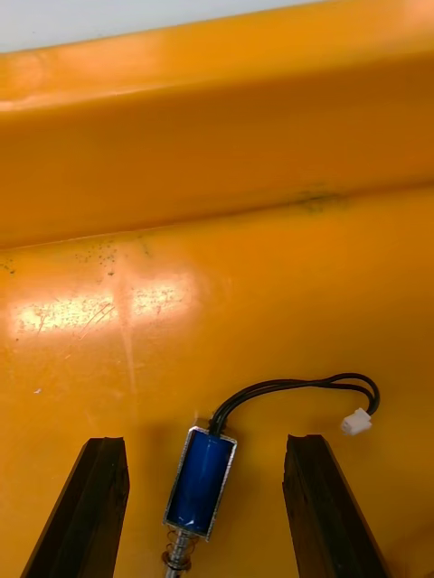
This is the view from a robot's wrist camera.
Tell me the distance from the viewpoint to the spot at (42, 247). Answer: The range from the camera to the spot at (42, 247) is 13.4 centimeters.
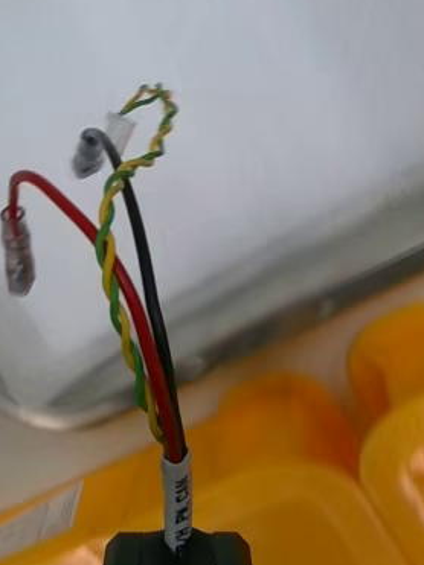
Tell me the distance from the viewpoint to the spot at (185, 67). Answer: The range from the camera to the spot at (185, 67) is 20.0 centimeters.
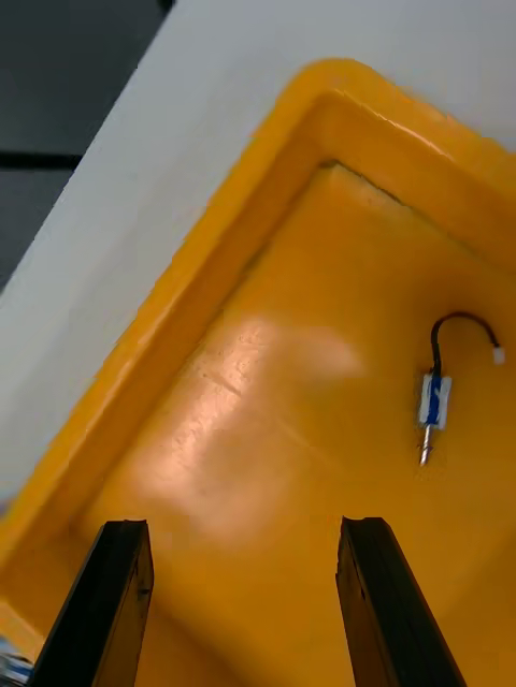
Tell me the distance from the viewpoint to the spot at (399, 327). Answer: The range from the camera to the spot at (399, 327) is 25.0 centimeters.
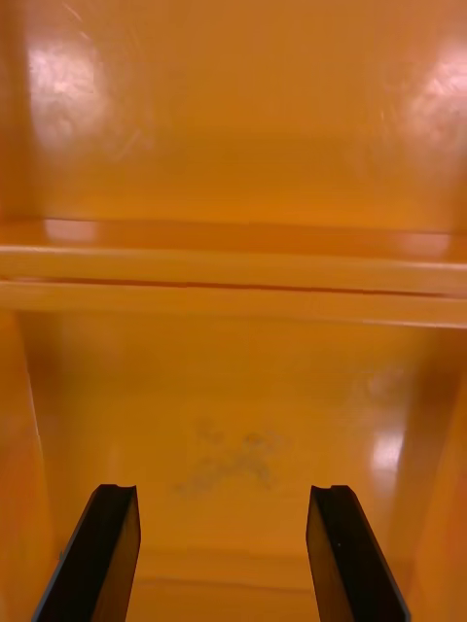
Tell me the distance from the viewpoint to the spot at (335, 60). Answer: The range from the camera to the spot at (335, 60) is 19.8 centimeters.
